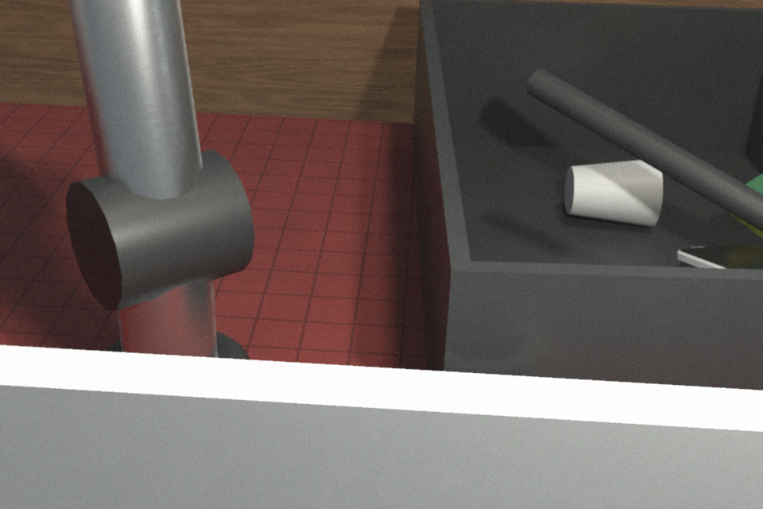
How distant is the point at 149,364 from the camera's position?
12.51 inches

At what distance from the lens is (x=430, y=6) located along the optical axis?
42.99 inches

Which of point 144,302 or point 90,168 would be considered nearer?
point 144,302

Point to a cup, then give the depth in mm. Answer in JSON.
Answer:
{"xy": [615, 192], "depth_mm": 988}

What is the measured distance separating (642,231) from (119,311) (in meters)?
0.54

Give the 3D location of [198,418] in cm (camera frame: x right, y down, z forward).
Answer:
(-5.5, 4.9, 30.8)

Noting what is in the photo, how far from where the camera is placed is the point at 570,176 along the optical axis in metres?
1.01

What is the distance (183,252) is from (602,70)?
0.66 metres

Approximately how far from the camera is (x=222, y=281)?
35.89 inches

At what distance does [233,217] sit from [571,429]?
15.86 inches

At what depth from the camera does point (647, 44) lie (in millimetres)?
1138

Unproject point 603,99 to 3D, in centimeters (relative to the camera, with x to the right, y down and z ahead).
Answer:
(25.3, -17.7, 116.8)

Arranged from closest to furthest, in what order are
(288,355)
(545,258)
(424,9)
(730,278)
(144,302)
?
(730,278) → (144,302) → (288,355) → (545,258) → (424,9)

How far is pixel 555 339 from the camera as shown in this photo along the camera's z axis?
623 mm

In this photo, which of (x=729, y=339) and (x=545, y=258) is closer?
(x=729, y=339)

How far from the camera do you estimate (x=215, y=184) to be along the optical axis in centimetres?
66.6

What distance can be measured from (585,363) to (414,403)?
347mm

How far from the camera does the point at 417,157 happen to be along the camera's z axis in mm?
1061
